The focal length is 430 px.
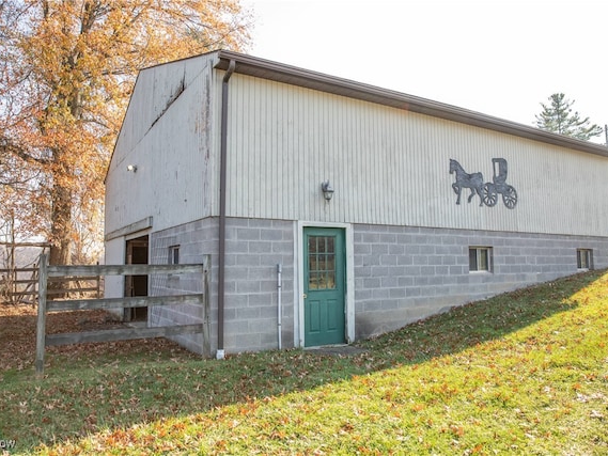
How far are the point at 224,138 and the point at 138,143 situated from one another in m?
5.70

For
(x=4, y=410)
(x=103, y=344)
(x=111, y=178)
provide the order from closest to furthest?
1. (x=4, y=410)
2. (x=103, y=344)
3. (x=111, y=178)

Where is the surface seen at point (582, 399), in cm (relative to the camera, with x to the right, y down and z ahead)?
(295, 182, 454)

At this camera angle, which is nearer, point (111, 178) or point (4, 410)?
point (4, 410)

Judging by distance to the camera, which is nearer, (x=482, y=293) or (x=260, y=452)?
(x=260, y=452)

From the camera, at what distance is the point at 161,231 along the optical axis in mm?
9518

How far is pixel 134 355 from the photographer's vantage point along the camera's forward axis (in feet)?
24.9

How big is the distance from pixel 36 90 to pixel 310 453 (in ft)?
55.5

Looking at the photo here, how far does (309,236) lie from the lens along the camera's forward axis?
799 centimetres

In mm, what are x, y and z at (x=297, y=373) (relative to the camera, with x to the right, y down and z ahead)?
(-90, 2003, 5863)

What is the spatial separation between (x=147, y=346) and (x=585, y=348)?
7.43m

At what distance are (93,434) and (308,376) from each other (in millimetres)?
2682

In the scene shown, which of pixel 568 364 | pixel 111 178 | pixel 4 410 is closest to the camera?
pixel 4 410

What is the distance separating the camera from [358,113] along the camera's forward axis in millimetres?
8837

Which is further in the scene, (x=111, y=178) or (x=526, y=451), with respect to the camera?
(x=111, y=178)

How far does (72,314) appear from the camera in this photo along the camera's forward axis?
13878 mm

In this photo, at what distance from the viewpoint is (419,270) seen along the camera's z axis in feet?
30.6

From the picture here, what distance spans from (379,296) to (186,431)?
17.8 feet

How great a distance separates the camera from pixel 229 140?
7.21 meters

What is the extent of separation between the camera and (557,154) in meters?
12.6

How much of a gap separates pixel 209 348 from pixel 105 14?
15.8 m

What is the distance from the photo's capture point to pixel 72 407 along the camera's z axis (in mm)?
4602

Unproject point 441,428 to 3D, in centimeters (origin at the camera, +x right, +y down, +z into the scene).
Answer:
(131, 191, 405)
